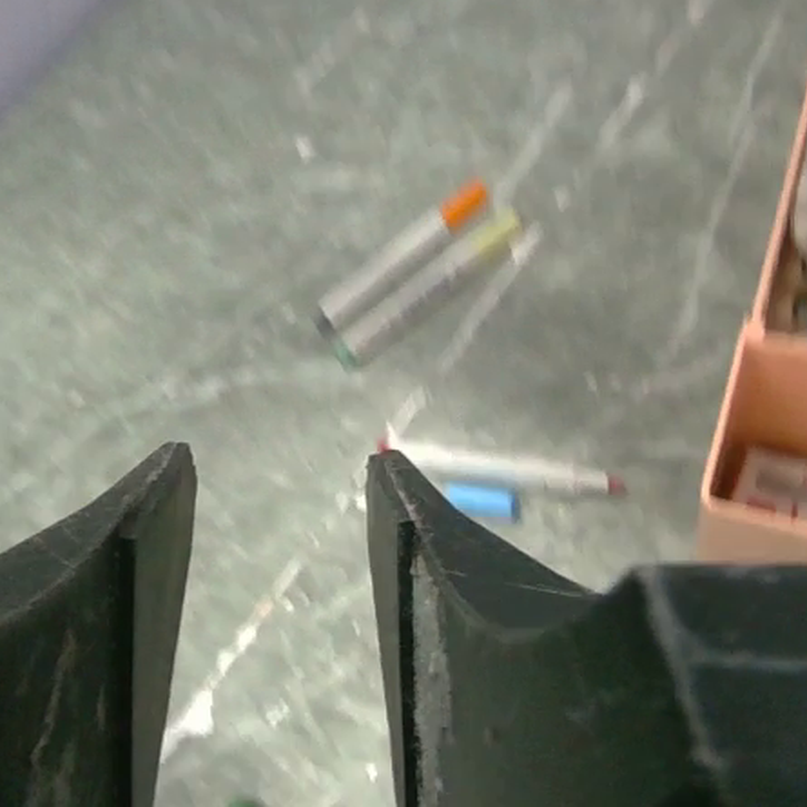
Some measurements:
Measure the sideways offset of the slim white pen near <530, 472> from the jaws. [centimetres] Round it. 10 centimetres to the right
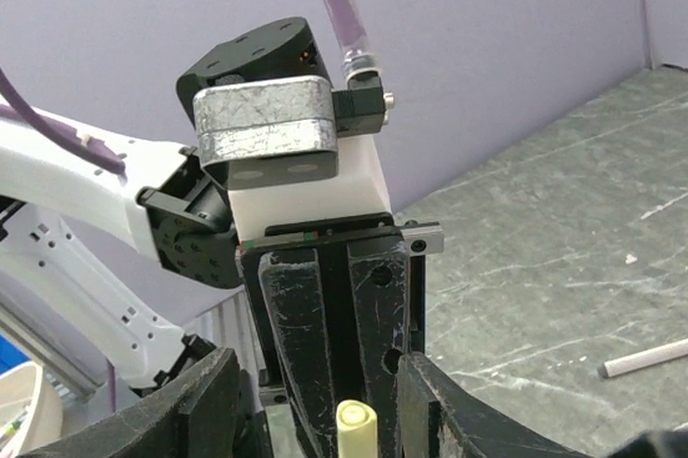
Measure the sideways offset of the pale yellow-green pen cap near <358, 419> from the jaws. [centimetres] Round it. 1 centimetre to the right
